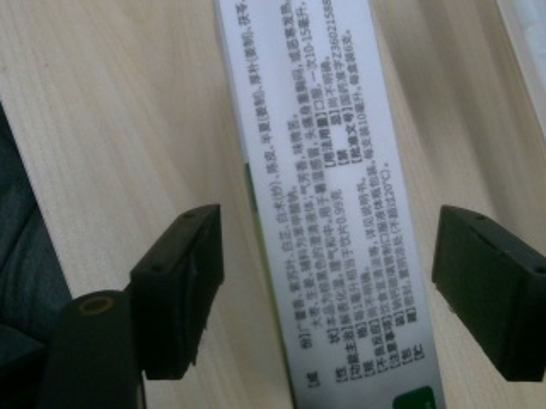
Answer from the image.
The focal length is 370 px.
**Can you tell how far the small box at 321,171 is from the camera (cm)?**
Depth: 7.0 cm.

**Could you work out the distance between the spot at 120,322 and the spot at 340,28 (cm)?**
About 6.6 cm, straight-line.

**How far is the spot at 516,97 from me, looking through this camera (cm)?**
I'd estimate 16.0 cm.

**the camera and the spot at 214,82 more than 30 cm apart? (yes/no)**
No.

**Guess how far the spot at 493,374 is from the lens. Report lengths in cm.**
It's about 16.1 cm away.

